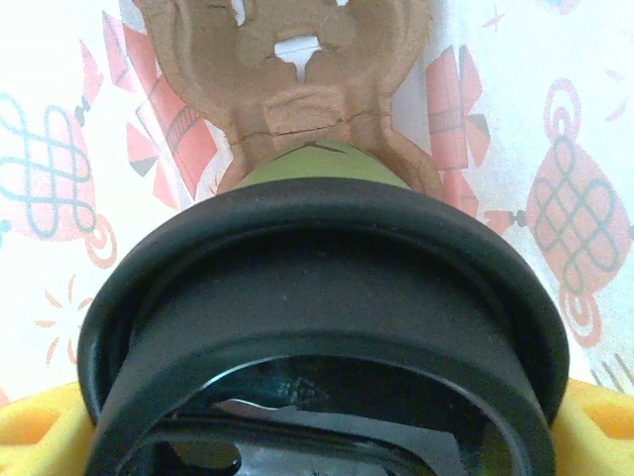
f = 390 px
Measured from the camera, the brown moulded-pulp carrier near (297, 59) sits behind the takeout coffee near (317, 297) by 14 centimetres.
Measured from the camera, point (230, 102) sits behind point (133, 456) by 11 centimetres.
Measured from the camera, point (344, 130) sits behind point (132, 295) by 11 centimetres.
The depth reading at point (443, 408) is 7 centimetres.
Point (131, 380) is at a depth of 6 centimetres.
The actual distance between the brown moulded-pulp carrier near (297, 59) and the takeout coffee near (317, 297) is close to 17 centimetres.
